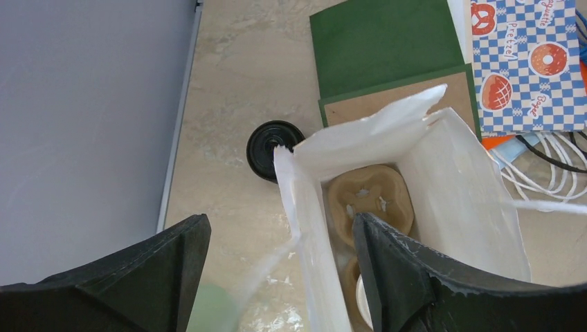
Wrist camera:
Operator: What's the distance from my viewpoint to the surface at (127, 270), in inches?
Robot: 3.0
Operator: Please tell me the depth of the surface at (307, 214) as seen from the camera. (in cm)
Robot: 22.7
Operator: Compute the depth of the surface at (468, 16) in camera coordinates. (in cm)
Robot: 43.4
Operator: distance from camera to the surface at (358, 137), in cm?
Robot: 21.8
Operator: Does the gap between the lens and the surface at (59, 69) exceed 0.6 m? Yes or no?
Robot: No
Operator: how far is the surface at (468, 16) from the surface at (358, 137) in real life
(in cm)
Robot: 36.2
